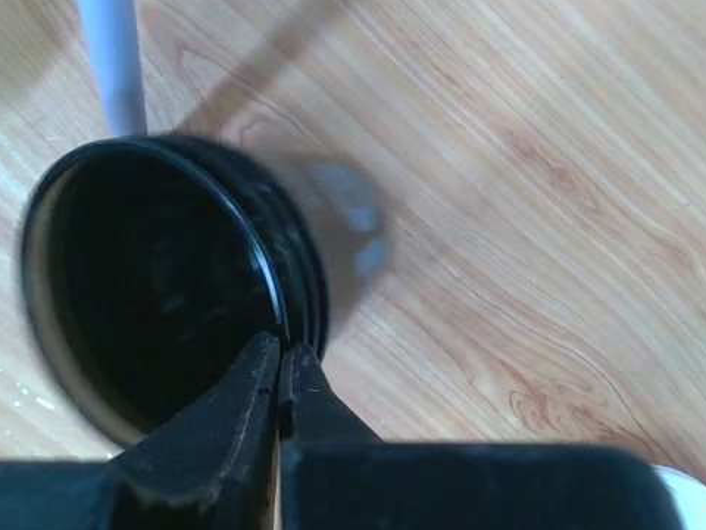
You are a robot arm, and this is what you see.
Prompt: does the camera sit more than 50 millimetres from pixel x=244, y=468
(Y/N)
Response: Y.

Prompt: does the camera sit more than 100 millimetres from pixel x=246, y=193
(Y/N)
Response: Y.

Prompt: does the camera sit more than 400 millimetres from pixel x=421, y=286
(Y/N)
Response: N.

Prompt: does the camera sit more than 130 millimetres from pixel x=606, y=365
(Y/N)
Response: Y.

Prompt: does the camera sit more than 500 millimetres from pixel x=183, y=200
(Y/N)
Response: N.

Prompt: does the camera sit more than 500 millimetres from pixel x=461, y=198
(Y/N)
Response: N.

